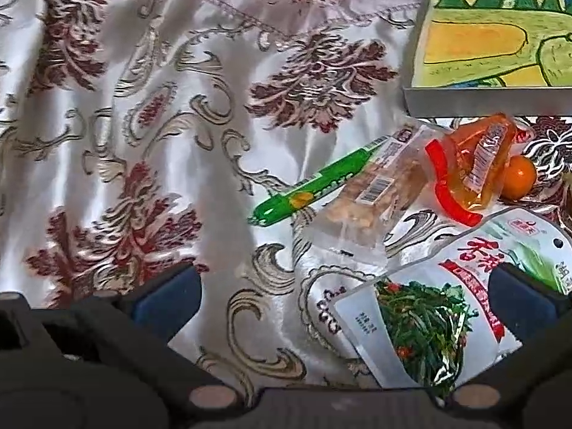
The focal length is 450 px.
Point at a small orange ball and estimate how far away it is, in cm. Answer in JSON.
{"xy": [518, 178], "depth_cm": 31.6}
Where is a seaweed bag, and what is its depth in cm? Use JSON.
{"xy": [424, 326], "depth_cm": 22.5}
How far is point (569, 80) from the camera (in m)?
0.400
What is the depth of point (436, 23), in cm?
52.8
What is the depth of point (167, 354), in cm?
6.9
